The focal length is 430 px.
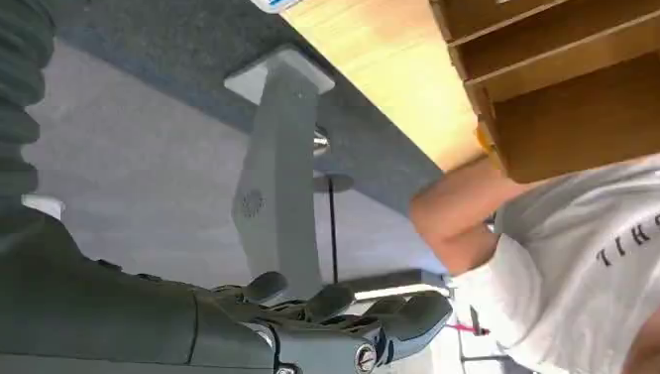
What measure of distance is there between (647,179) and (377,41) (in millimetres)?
639

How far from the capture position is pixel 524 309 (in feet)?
2.259

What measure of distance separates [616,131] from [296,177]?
1.181m

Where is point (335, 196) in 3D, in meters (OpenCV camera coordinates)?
(0.033, 0.066, 2.777)

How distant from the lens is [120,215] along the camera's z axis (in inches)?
113.76

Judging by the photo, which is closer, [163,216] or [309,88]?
[309,88]

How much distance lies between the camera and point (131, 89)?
161.7 cm

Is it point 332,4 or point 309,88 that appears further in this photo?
point 309,88

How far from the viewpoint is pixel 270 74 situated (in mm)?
1499

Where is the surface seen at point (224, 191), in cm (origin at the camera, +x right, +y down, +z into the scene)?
(-64.1, 3.2, 259.2)

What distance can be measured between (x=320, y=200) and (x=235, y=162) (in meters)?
0.691

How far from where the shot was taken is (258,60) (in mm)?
1470

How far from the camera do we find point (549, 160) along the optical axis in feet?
0.879

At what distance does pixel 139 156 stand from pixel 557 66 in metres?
2.148

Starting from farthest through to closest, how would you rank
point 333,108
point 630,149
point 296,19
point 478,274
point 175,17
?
point 333,108, point 175,17, point 478,274, point 296,19, point 630,149

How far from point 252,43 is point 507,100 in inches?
49.25

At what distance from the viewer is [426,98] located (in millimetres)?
435

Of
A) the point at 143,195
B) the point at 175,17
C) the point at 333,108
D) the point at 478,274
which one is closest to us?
the point at 478,274

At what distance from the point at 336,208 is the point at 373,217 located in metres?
0.343

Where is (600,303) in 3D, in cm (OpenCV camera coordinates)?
(44.6, 19.2, 70.2)

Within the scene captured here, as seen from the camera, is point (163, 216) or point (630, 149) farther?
point (163, 216)

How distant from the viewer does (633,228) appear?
2.400 ft

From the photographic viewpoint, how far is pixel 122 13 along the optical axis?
49.78 inches
